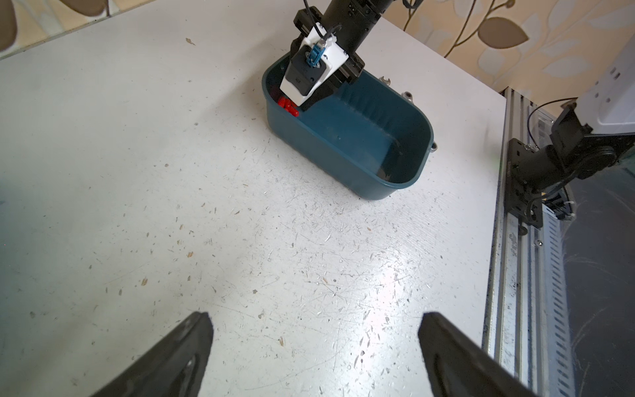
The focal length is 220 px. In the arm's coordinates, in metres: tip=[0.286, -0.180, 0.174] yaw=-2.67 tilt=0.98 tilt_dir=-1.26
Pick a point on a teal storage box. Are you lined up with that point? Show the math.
Teal storage box: pixel (362, 133)
Going straight down, the gripper lands at: (281, 323)
Error right in the image ≈ 0.119 m
Error up in the image ≈ 0.271 m
Image right, in the arm's axes = (cos(yaw), sin(yaw)) = (cos(-2.67), sin(-2.67)) = (-0.891, -0.454)
Image up, in the arm's axes = (-sin(yaw), cos(yaw)) = (0.454, -0.891)
Move = error right × image right + error up × image up = 0.119 × (-0.891, -0.454) + 0.271 × (0.454, -0.891) = (0.017, -0.295) m
Goal = tip + move = (0.286, -0.180) + (0.017, -0.295) = (0.303, -0.475) m
Length of the move = √(0.017² + (-0.295)²) = 0.295 m
Lined up (within 0.02 m)? 0.295 ≥ 0.02, so no
